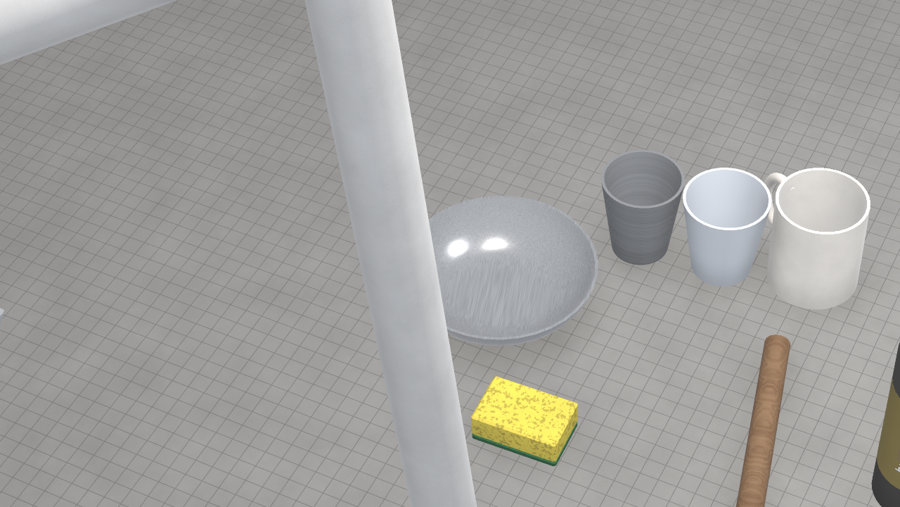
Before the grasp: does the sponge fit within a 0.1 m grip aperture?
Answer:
Yes.
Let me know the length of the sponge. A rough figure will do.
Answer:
Approximately 0.1 m.
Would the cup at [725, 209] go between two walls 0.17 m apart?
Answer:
Yes.
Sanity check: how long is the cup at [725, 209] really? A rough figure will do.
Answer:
Approximately 0.1 m.
